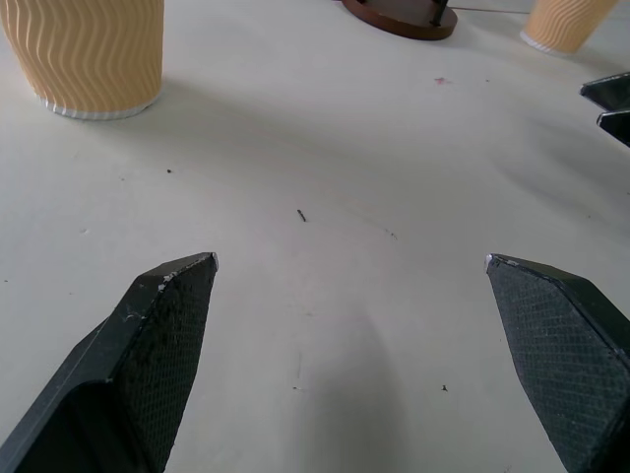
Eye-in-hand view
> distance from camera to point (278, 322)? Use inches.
4.8 inches
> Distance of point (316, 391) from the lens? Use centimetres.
11.1 centimetres
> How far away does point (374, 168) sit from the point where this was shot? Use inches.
7.3 inches
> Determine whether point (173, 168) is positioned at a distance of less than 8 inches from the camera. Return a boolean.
True
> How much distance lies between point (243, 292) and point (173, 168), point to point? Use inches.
2.6 inches
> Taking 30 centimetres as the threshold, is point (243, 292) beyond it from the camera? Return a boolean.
False
